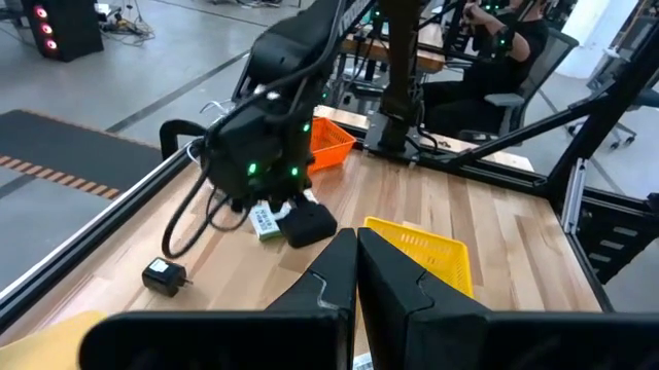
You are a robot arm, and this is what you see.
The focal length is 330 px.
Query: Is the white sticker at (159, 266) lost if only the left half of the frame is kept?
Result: no
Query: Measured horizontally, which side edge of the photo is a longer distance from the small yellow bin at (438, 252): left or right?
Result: left
